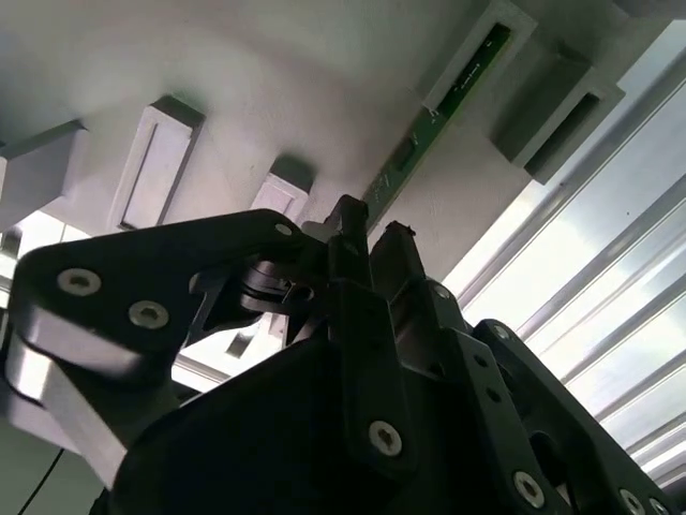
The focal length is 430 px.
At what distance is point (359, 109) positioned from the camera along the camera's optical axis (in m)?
0.155

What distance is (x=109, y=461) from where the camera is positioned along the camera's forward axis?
6.4 centimetres

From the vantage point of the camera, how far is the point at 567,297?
20.2cm

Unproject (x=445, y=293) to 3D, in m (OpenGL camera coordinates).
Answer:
(0.031, -0.012, -0.125)

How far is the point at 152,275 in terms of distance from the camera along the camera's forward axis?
0.081m

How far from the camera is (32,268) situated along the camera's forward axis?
69 mm

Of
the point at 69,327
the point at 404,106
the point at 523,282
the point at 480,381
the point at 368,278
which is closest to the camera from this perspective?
the point at 69,327

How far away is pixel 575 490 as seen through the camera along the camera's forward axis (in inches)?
3.35

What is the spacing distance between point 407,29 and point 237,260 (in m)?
0.099

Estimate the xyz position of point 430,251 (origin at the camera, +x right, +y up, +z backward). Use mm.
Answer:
(39, 1, -185)

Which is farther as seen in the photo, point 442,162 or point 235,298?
point 442,162

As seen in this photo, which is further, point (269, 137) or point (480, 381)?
point (269, 137)

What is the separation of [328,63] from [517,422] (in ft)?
0.409

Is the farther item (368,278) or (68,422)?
(368,278)

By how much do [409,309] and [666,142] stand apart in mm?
129

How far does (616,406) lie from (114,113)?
291 millimetres

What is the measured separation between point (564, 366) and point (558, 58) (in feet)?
0.516

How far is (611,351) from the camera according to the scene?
0.713 feet

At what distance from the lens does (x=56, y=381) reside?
6.7cm

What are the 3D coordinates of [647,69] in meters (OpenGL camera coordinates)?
(0.109, 0.066, -0.150)

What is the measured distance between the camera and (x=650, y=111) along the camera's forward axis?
0.157 m

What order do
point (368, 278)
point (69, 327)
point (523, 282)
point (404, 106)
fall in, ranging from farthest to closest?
point (523, 282)
point (404, 106)
point (368, 278)
point (69, 327)
